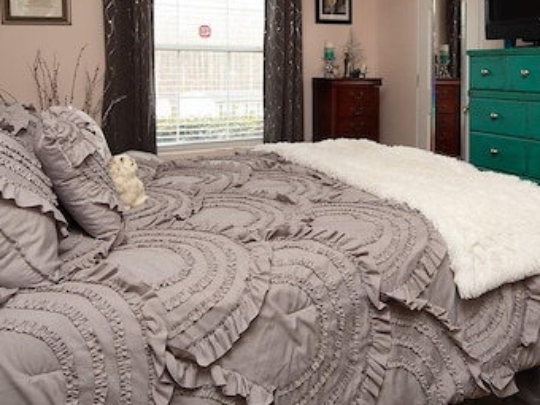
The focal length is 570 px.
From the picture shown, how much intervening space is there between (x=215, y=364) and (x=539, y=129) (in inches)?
87.9

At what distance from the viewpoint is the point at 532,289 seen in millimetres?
1677

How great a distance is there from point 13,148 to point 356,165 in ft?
4.20

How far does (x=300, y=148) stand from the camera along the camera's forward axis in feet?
9.46

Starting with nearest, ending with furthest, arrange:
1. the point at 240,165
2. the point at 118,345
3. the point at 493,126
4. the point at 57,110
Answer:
the point at 118,345
the point at 57,110
the point at 240,165
the point at 493,126

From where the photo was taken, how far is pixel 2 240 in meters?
1.27

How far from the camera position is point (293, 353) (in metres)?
1.35

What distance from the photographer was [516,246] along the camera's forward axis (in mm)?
1651

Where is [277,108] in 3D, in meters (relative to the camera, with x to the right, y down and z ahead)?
(0.07, -0.80, 4.82)

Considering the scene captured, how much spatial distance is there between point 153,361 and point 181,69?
374 cm

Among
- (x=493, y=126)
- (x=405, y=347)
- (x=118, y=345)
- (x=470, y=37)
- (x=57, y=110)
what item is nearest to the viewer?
(x=118, y=345)

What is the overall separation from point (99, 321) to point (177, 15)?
12.4ft

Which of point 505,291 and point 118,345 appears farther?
point 505,291

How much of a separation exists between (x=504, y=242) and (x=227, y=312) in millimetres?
878

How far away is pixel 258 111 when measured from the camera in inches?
195

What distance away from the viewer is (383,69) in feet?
17.0

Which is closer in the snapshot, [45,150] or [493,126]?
[45,150]

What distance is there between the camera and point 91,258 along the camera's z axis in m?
1.41

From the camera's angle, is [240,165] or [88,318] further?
[240,165]

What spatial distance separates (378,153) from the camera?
8.84 ft

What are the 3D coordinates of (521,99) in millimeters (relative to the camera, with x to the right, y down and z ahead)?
(1335, -546, 2853)

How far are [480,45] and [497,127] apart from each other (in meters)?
1.10

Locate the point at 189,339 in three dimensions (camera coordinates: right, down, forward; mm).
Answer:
(-162, 283, 1243)
